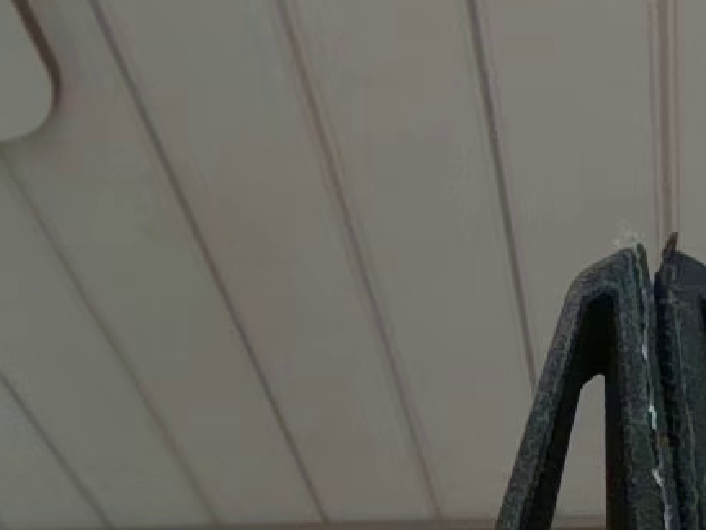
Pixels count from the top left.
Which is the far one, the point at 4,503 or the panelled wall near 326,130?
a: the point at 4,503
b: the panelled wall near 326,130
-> a: the point at 4,503
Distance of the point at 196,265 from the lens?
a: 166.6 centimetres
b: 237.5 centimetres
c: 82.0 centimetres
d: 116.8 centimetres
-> c: 82.0 centimetres
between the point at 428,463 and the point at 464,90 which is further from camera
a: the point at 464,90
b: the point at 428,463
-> b: the point at 428,463
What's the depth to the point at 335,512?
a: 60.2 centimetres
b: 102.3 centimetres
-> b: 102.3 centimetres
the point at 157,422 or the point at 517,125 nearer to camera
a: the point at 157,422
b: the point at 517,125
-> b: the point at 517,125
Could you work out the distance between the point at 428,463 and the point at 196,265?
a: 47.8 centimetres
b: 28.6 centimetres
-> b: 28.6 centimetres
